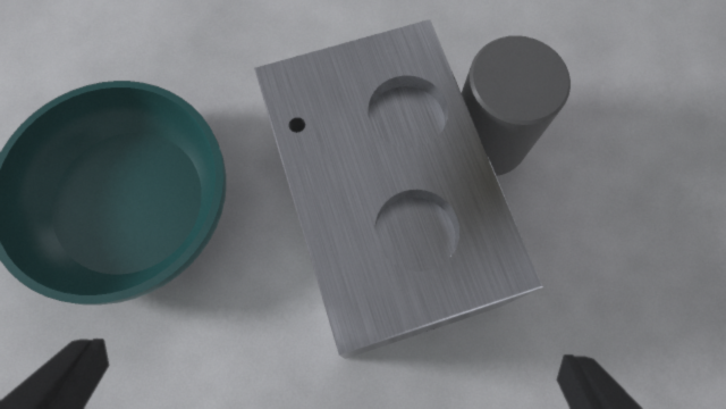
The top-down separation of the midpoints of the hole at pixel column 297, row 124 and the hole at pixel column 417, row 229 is 5.6 cm.
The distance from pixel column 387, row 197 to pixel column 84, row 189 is 14.1 cm.
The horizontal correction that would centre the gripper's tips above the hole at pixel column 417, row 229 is 4.8 cm.
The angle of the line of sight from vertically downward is 17°.
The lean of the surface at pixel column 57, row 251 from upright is 56°.
